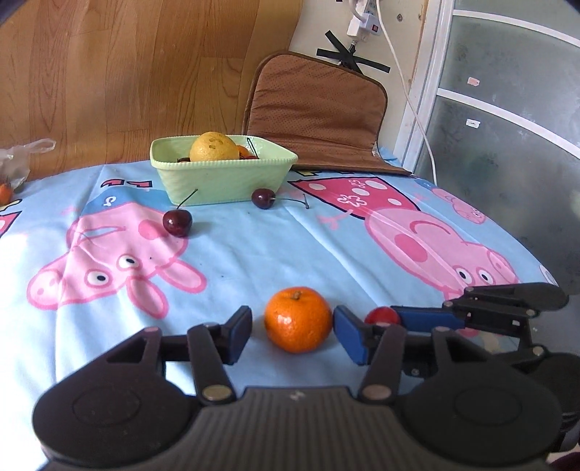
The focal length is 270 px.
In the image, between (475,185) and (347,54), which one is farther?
(475,185)

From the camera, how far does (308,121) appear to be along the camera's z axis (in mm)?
562

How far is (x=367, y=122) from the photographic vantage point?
642 millimetres

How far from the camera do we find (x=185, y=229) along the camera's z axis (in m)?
0.23

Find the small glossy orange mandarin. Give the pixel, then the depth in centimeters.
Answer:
(297, 319), 13.9 centimeters

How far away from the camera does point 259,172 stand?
28.6cm

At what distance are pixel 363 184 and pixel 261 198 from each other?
22.5cm

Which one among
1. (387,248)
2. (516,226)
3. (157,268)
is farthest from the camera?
(516,226)

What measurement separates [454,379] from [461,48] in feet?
2.73

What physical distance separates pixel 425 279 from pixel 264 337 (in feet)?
0.56

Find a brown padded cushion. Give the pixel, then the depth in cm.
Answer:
(315, 116), 56.2 cm

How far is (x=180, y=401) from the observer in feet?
0.17

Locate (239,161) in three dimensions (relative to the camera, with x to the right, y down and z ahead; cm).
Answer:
(-5.9, -9.0, 26.2)

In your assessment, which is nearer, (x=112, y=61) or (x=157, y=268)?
(x=157, y=268)

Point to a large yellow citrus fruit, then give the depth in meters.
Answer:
(215,147), 0.311 meters

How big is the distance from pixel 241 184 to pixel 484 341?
29.0cm

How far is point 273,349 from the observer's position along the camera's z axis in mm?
157

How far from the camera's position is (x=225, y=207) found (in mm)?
291

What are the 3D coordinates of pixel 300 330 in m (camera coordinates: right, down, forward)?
(0.002, 0.043, 0.138)

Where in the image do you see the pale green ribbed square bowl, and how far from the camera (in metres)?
[221,178], 0.270 metres

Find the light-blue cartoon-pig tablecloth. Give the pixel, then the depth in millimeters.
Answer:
(254, 254), 229 millimeters

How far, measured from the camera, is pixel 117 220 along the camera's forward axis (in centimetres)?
23.4
